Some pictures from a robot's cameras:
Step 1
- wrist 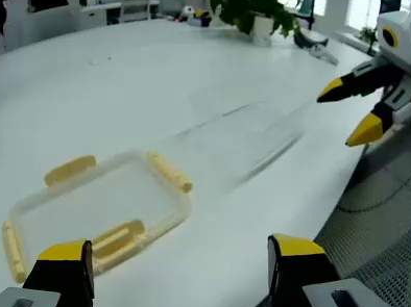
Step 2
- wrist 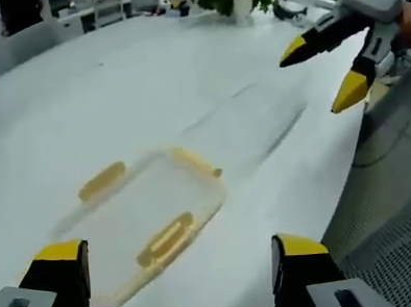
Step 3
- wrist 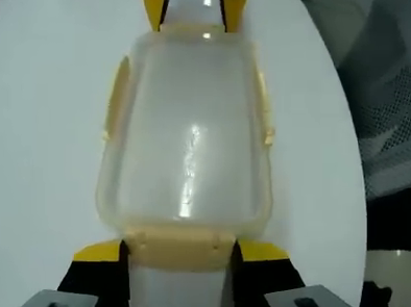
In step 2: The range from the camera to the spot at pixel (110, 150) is 28.3 cm.
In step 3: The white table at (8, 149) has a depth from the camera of 14.3 cm.
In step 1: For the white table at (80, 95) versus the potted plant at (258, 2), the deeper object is the potted plant.
